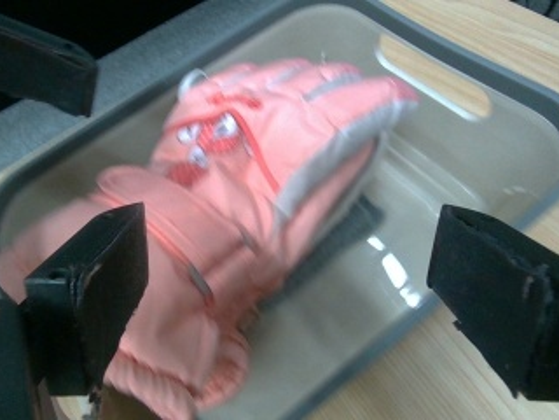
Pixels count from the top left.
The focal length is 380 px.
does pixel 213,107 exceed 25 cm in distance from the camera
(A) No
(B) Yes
(A)

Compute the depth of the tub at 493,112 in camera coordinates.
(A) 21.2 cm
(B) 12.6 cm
(A)

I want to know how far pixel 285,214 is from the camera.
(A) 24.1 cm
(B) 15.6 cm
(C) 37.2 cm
(B)

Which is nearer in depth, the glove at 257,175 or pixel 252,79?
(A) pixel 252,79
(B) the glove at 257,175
(B)

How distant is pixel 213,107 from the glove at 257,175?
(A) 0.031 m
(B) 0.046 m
(B)

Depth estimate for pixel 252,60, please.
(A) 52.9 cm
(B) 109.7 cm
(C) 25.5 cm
(C)

